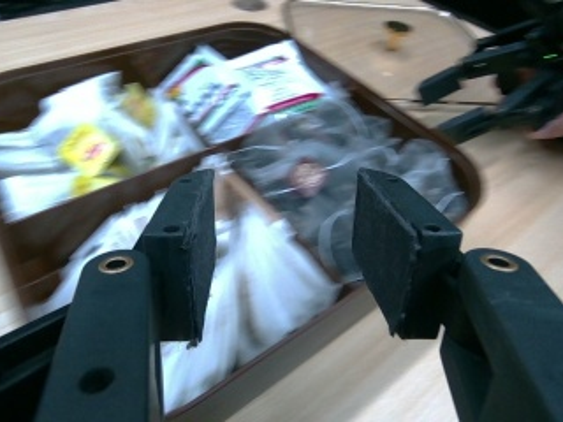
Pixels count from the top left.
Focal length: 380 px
The camera depth at the spot at pixel (386, 334) is 8.8 inches.
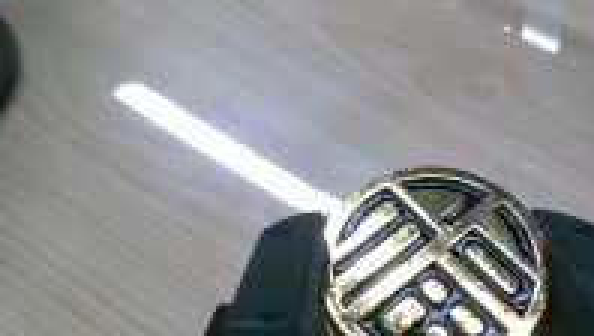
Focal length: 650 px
The camera depth at the spot at pixel (361, 292) is 3.6 inches.
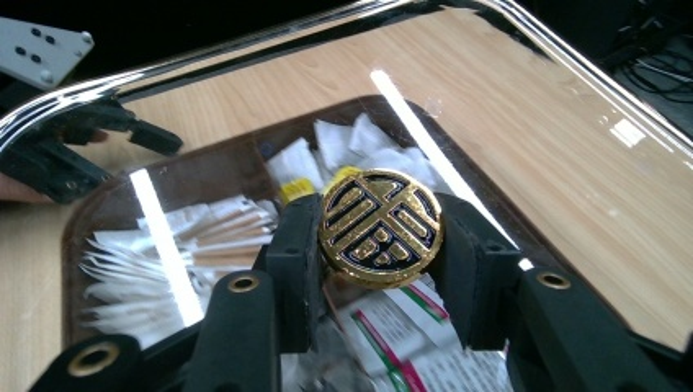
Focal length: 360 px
The camera depth at the spot at pixel (422, 307) is 7.7 inches.
